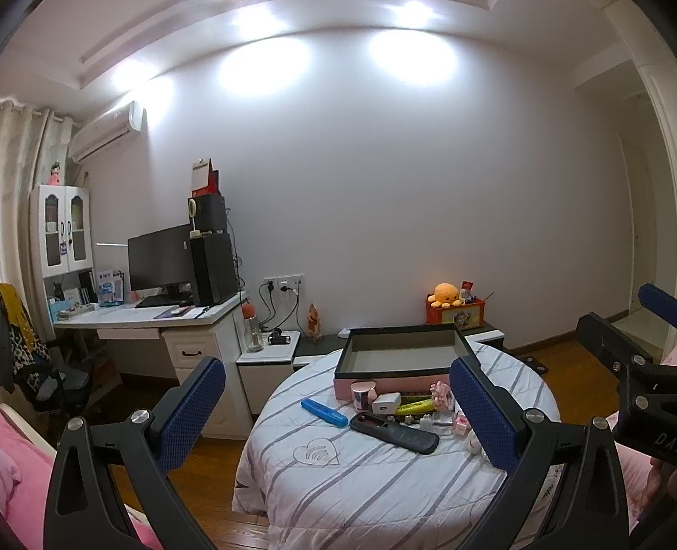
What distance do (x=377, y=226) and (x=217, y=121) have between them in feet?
4.164

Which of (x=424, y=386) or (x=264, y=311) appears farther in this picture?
(x=264, y=311)

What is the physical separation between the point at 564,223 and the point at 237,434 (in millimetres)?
2676

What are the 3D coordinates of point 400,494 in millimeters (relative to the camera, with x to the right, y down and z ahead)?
(77, 266, 244)

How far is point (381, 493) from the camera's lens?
0.824 ft

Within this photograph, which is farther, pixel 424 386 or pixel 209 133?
pixel 209 133

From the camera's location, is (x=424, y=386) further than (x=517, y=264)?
No

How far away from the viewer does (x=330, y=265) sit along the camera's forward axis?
5.270 ft

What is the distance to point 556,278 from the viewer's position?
1.622 metres

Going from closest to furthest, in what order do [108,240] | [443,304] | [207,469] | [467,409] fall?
1. [467,409]
2. [207,469]
3. [443,304]
4. [108,240]

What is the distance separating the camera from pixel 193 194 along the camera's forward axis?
50.71 inches

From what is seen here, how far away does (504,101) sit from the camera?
143.4 centimetres

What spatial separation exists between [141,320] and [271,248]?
0.860m

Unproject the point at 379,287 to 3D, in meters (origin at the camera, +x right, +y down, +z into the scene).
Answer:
(0.248, 0.078, 1.627)

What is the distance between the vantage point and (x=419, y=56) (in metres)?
1.397

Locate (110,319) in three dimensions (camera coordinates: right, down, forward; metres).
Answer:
(-1.335, 0.253, 1.161)

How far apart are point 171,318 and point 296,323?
77.0 centimetres

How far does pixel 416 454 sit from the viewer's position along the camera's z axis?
1.022 feet

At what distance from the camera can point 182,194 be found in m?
1.535

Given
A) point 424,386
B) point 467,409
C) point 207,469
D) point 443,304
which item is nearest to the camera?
point 467,409

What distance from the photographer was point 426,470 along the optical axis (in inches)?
10.87

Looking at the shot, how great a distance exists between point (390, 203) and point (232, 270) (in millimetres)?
1006

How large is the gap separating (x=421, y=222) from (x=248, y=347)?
4.033 feet
